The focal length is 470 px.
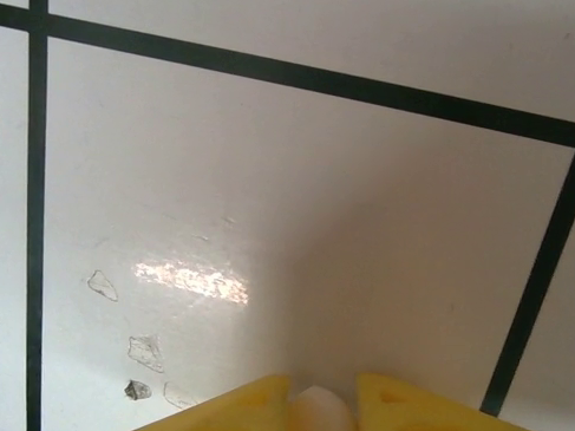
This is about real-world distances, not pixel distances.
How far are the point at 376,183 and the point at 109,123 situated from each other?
0.05 metres

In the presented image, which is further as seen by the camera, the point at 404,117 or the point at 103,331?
the point at 103,331

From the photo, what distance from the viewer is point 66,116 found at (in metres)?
0.09

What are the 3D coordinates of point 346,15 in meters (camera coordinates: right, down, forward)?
(0.010, -0.033, 0.076)

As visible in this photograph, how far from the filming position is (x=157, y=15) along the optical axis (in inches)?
3.28

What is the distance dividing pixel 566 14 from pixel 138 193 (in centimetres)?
8.0

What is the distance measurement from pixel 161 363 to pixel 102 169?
1.70 inches

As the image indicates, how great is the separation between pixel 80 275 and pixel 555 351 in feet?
0.32

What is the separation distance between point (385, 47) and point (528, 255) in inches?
1.72

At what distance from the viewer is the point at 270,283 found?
0.09m

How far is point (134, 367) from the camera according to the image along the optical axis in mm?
104

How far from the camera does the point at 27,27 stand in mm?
89

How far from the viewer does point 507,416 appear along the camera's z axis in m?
0.09

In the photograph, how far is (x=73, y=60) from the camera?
8.9cm

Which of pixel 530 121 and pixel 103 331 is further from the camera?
pixel 103 331

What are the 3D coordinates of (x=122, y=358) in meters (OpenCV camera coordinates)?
(-0.037, 0.032, 0.104)

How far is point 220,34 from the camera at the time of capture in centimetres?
8.2

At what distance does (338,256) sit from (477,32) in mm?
45

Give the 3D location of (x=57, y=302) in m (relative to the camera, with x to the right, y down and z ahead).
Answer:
(-0.050, 0.019, 0.104)

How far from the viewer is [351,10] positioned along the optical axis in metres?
0.08

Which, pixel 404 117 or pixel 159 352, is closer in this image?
pixel 404 117
